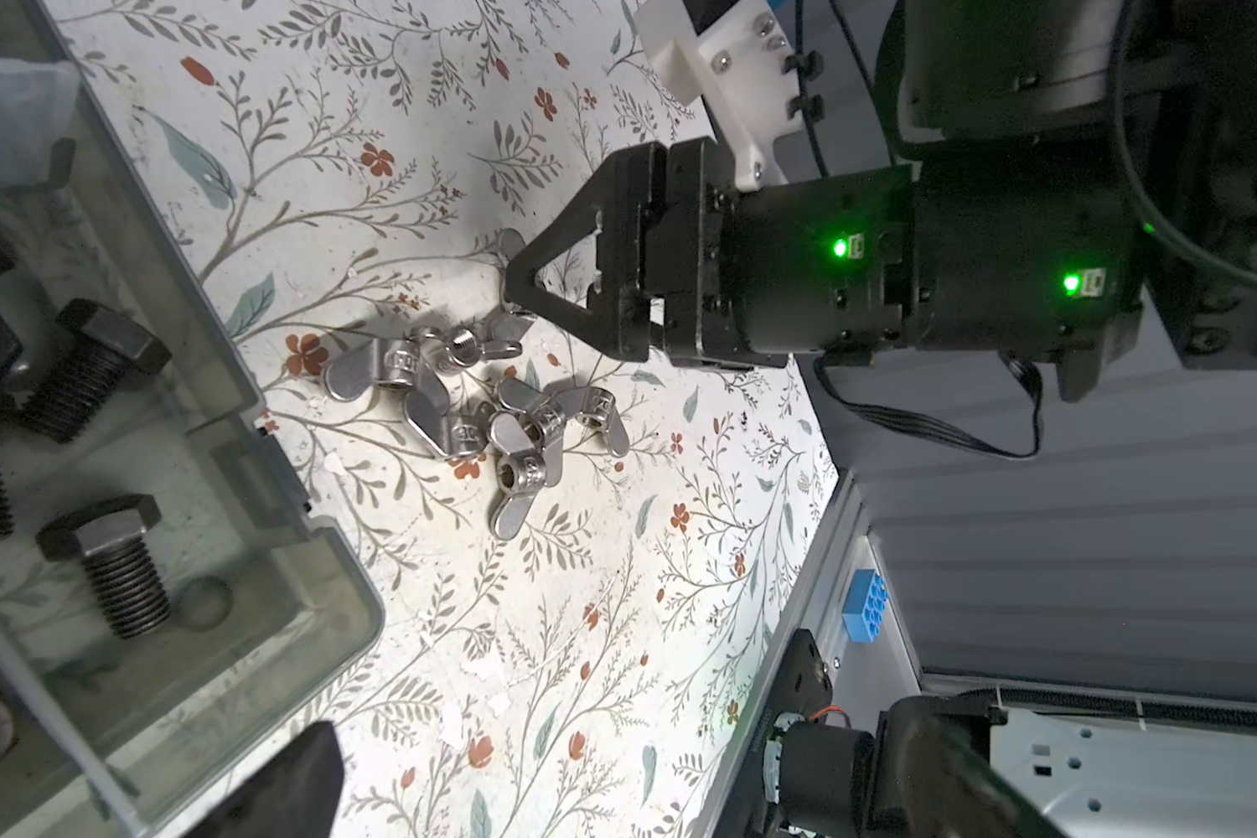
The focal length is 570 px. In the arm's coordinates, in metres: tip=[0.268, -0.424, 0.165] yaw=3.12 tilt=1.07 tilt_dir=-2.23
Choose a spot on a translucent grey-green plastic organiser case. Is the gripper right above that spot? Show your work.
Translucent grey-green plastic organiser case: pixel (337, 569)
Going straight down, the gripper lands at: (285, 694)
Offset right in the picture ≈ -0.006 m (measured in the arm's xy plane; from this camera angle, the point appears right of the landing spot)
Offset up in the picture ≈ 0.034 m
Picture right, in the arm's axes = (cos(yaw), sin(yaw)) = (cos(3.12), sin(3.12)) = (-1.000, 0.022)
Picture up, in the arm's axes = (-sin(yaw), cos(yaw)) = (-0.022, -1.000)
Move = offset right × picture right + offset up × picture up = -0.006 × (-1.000, 0.022) + 0.034 × (-0.022, -1.000) = (0.005, -0.034) m
Target = tip + move = (0.268, -0.424) + (0.005, -0.034) = (0.273, -0.458) m
Length of the move = √(0.005² + (-0.034)²) = 0.034 m
Lined up (within 0.02 m)? 0.034 ≥ 0.02, so no
